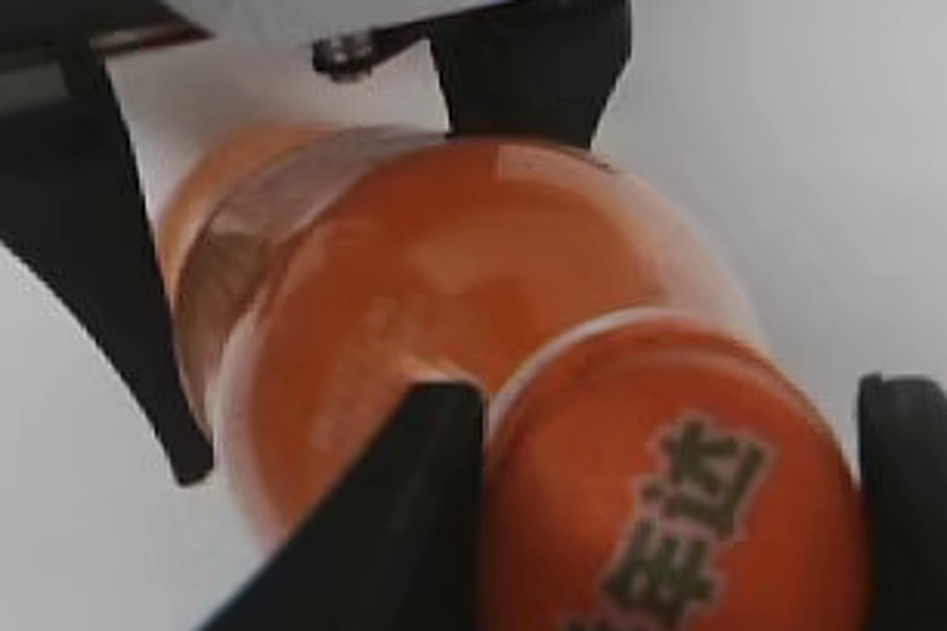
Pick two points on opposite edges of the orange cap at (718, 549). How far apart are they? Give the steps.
True size ≈ 2.7 cm
Edges: (481, 549), (864, 549)
Size in the image = 864 - 481 = 383 px
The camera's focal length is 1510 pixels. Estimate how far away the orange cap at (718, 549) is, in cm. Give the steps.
Distance = focal length · true size / size in the image = 1510 · 2.7 / 383 = 10.6 cm
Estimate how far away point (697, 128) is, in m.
0.35
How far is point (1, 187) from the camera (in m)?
0.22
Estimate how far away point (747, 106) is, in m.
0.36
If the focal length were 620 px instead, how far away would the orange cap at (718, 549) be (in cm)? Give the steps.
Distance = focal length · true size / size in the image = 620 · 2.7 / 383 = 4.4 cm
